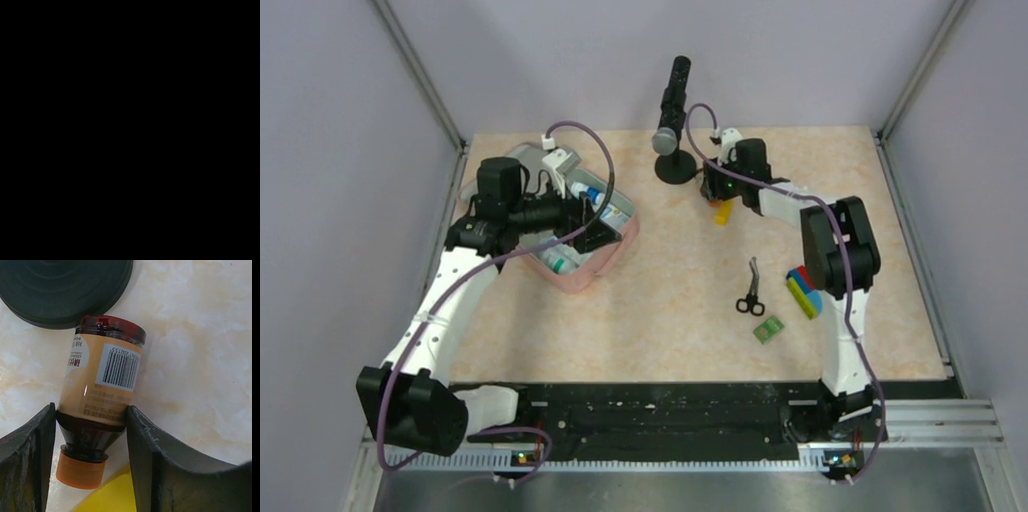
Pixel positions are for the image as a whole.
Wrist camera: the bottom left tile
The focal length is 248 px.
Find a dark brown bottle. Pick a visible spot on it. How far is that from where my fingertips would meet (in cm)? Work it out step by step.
Where the fingertips would meet: pixel (91, 410), depth ≈ 14.9 cm
Dark brown bottle: pixel (103, 376), depth ≈ 13.9 cm
Forward = object depth - fingertip depth = 13.9 - 14.9 = -1.0 cm
Right of the fingertips ≈ 0.7 cm
Down from the fingertips ≈ -2.1 cm
Distance = √(forward² + right² + down²) = √((-1.0)² + 0.7² + (-2.1)²) = 2.4 cm
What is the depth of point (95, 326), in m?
0.138
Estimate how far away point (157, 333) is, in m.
0.178
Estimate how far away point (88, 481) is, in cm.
14.3
